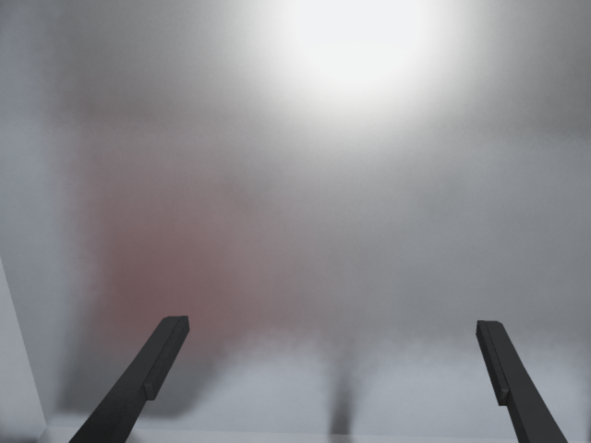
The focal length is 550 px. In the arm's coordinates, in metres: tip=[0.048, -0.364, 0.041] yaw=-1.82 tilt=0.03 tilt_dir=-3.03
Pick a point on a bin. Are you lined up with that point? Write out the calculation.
Bin: pixel (355, 216)
Where the gripper would land: (338, 245)
Gap right in the picture ≈ 0.007 m
Gap up in the picture ≈ 0.011 m
Picture right, in the arm's axes = (cos(yaw), sin(yaw)) = (cos(-1.82), sin(-1.82)) = (-0.247, -0.969)
Picture up, in the arm's axes = (-sin(yaw), cos(yaw)) = (0.969, -0.247)
Move = gap right × picture right + gap up × picture up = 0.007 × (-0.247, -0.969) + 0.011 × (0.969, -0.247) = (0.009, -0.009) m
Target = tip + move = (0.048, -0.364) + (0.009, -0.009) = (0.057, -0.373) m
Distance to move = √(0.009² + (-0.009)²) = 0.013 m
Lined up (within 0.02 m)? 0.013 < 0.02, so yes
